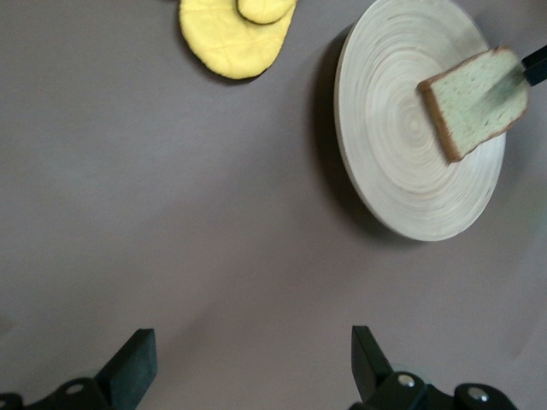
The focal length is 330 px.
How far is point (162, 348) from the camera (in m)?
0.29
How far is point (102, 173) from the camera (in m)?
0.27
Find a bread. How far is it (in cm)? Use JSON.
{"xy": [475, 100], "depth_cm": 43.1}
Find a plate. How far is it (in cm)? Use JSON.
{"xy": [403, 42], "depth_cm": 39.5}
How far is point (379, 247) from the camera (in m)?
0.41
